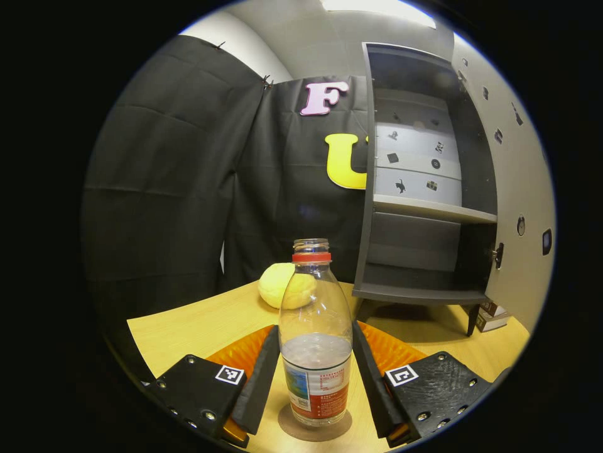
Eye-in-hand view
1. The wooden table @ (198, 327) — depth? A rough figure will do. Write numbers in words.
thirty-five centimetres
2. Find the distance between the surface at (234, 294) and the camera. A rough figure will do. Write numbers in words.
fifty-nine centimetres
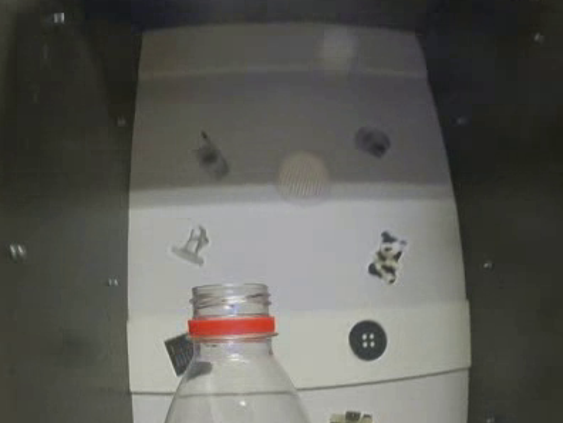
3. The surface at (319, 128) — depth? A rough figure will do. Write numbers in words.
fifty-three centimetres
4. Find the distance between the dark cabinet @ (3, 238) and the camera. A rough figure will do. Write numbers in words.
twenty-two centimetres
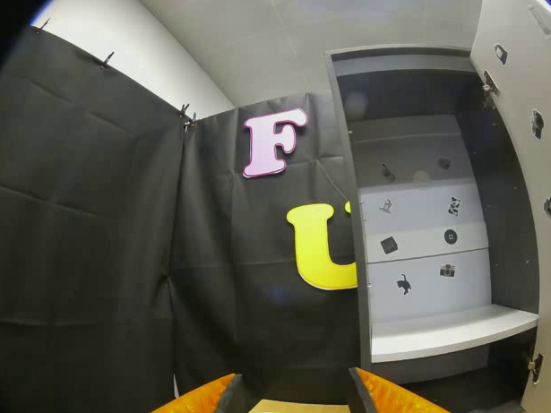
5. The surface at (271, 193) — depth? A rough figure will do. Write numbers in words.
one hundred two centimetres
6. Find the distance between the surface at (386, 286) and the camera. A rough figure will do. Write numbers in words.
sixty-seven centimetres
